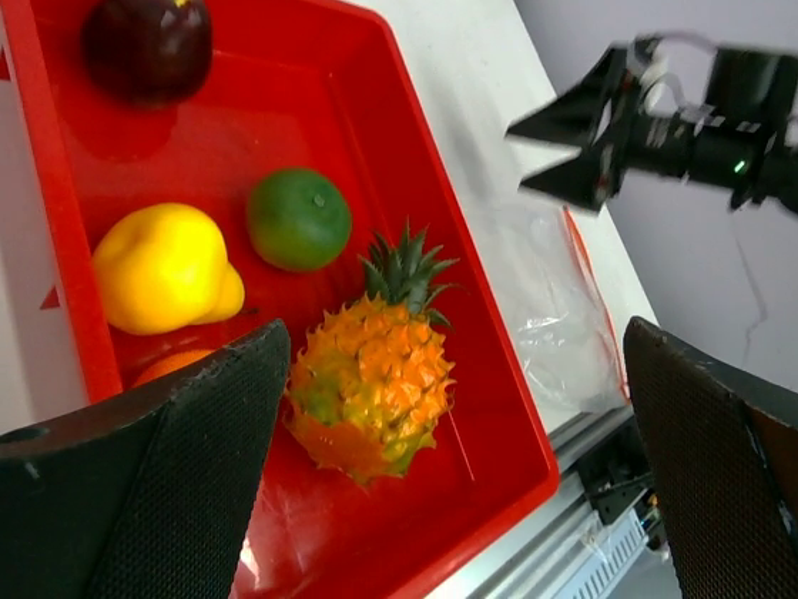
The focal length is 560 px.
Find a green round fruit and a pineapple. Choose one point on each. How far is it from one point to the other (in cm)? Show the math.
Green round fruit: at (299, 214), depth ≈ 37.5 cm
Pineapple: at (368, 398), depth ≈ 30.9 cm
Offset in the image plane ≈ 12.1 cm
Depth offset = 37.5 - 30.9 = 6.6 cm
Total distance = sqrt(offset in the image plane^2 + depth offset^2) = sqrt(12.1^2 + 6.6^2) = 13.8 cm
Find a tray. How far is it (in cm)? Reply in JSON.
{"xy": [308, 86], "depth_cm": 50.6}
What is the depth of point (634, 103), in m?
0.473
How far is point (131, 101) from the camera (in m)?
0.366
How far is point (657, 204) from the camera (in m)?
0.894
